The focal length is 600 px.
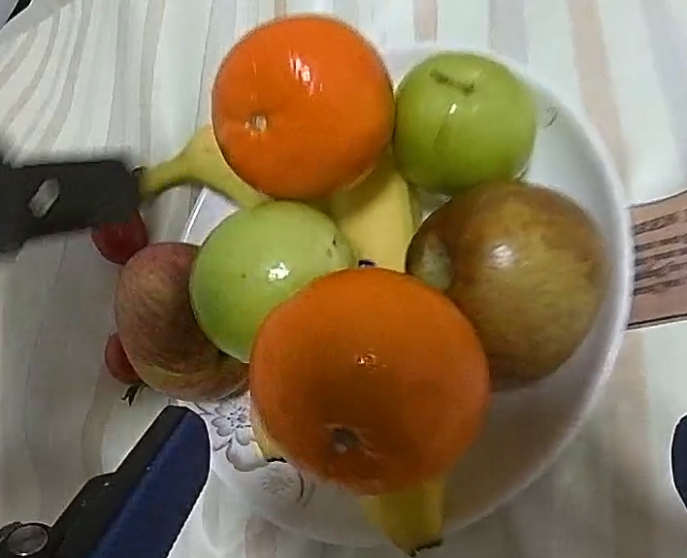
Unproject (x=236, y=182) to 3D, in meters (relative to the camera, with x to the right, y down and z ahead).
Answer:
(-0.046, -0.040, 0.253)

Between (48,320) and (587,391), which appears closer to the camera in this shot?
(587,391)

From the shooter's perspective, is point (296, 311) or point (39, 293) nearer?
point (296, 311)

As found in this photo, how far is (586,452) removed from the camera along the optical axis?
17.6cm

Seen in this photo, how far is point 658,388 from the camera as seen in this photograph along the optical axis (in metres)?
0.169

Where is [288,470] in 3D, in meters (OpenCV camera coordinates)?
(-0.024, 0.077, 0.234)

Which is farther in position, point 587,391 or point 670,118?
point 670,118

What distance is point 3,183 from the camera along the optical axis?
8.5cm

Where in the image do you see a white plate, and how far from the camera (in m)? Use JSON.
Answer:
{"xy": [589, 189], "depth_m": 0.188}

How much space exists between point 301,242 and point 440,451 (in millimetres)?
77

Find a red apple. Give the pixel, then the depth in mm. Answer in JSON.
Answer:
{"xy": [162, 320], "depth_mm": 217}

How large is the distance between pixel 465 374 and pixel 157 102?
9.08 inches

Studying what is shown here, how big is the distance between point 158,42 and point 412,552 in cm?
27.4

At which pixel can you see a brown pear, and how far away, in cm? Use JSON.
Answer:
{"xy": [521, 281], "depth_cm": 16.0}

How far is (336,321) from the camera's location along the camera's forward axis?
143 mm

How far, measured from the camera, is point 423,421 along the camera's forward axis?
0.447 feet

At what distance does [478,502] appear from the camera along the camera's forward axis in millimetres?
178

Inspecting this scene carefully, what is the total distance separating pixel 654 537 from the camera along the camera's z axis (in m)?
0.155

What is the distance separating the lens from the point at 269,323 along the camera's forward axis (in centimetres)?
15.7

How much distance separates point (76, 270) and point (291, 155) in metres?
0.165
